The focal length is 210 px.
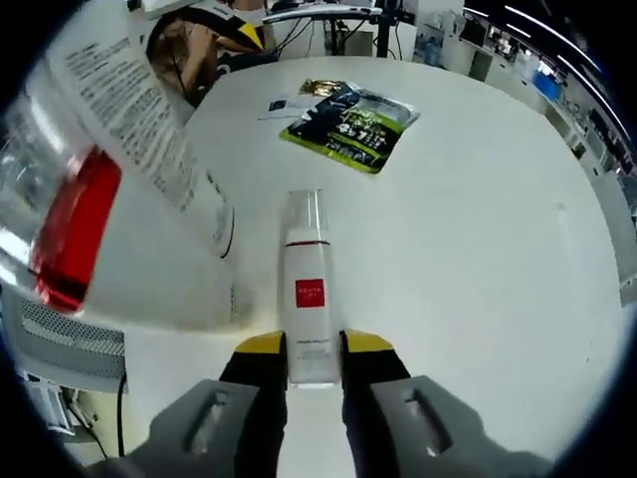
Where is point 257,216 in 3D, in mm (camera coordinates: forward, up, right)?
(162, 17, -47)

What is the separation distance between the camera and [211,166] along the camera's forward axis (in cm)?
19.4

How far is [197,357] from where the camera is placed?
116mm

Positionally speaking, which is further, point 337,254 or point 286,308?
point 337,254

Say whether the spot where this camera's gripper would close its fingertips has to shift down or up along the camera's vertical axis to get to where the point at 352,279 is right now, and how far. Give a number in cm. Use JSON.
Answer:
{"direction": "up", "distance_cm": 2.8}

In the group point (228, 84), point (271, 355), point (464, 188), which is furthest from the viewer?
point (228, 84)

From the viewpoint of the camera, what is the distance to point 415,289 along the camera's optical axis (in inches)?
5.14

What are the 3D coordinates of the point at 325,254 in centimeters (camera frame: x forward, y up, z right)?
(12.1, -0.9, 0.5)

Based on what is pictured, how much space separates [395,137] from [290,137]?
0.369 ft

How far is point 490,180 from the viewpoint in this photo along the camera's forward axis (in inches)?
6.63

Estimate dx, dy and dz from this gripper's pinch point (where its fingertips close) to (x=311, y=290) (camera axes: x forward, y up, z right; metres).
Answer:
(-0.019, 0.028, -0.014)

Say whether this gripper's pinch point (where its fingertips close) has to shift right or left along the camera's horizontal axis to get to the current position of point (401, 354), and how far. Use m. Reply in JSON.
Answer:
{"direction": "right", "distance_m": 0.044}

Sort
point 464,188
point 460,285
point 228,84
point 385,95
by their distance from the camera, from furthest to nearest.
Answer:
1. point 228,84
2. point 385,95
3. point 464,188
4. point 460,285

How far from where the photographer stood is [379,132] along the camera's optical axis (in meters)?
0.20

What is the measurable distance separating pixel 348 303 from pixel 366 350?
48 millimetres

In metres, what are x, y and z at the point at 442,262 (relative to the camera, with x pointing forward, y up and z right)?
(0.137, -0.018, 0.094)

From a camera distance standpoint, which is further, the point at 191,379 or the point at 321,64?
the point at 321,64

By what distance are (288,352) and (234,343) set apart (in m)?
0.05

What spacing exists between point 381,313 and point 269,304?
0.244 feet

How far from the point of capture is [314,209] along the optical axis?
13.8 cm

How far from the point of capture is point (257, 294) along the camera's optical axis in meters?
0.14

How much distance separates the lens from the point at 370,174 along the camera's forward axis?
0.17 meters

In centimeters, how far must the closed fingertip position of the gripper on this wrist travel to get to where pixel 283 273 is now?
4.8

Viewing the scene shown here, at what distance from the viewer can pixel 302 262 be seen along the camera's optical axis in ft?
0.39

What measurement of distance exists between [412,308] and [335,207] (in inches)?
3.69

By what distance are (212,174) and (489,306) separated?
0.917 ft

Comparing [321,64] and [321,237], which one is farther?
[321,64]
